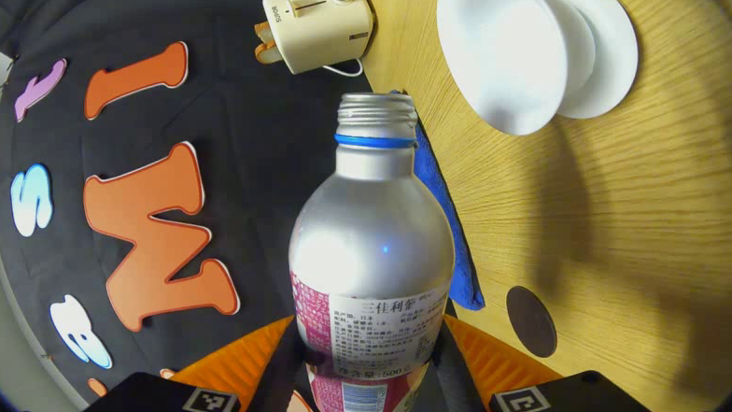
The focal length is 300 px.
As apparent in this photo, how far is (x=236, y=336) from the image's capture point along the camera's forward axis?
46.1 centimetres

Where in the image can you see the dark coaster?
[531,320]

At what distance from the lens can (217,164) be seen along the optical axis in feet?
1.653

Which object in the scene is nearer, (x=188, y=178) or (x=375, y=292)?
(x=375, y=292)

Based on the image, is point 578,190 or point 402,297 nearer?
point 402,297

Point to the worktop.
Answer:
(651,233)

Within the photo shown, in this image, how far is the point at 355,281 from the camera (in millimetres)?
86

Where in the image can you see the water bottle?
[371,261]

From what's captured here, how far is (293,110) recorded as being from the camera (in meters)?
0.551

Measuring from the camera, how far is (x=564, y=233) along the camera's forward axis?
18.7 centimetres

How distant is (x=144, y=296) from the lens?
1.465 ft

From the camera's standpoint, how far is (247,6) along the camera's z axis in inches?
17.44

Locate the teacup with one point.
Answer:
(501, 46)

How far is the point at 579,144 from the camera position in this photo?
0.145 meters

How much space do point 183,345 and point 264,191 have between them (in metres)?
0.390

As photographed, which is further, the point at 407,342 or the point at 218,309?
the point at 218,309

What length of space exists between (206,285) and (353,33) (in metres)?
0.535

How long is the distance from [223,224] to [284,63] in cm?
37.8

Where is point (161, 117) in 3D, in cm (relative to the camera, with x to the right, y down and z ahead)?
(-44.2, -21.7, 50.9)

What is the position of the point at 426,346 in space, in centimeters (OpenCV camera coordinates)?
(2.4, 6.2, 10.4)

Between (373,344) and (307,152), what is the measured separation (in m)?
0.488
